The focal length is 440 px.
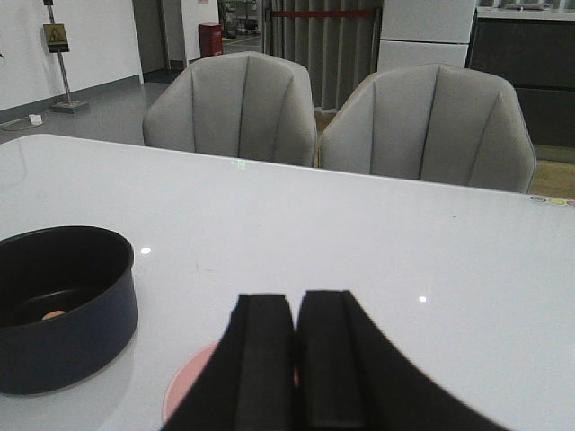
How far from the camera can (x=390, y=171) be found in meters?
1.097

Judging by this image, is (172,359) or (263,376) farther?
(172,359)

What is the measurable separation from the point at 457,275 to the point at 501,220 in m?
0.185

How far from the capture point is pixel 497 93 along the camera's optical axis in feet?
3.227

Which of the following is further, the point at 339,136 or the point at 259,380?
the point at 339,136

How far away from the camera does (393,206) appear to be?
74.2 centimetres

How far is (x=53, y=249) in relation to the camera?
0.508 m

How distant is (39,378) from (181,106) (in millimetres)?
883

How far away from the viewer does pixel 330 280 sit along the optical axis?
560mm

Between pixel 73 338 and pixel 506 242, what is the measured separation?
56.5 centimetres

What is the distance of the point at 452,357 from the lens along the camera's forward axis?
449mm

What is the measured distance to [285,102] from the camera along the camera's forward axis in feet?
3.648

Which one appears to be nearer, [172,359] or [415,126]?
[172,359]

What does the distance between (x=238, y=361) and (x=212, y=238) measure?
1.890 feet

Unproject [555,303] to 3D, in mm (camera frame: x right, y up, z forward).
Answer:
(313, -114, 525)

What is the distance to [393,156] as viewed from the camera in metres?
1.088

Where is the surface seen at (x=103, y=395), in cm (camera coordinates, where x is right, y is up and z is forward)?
(-17.0, -17.2, 40.4)

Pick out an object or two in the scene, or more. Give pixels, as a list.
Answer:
- pink bowl (182, 384)
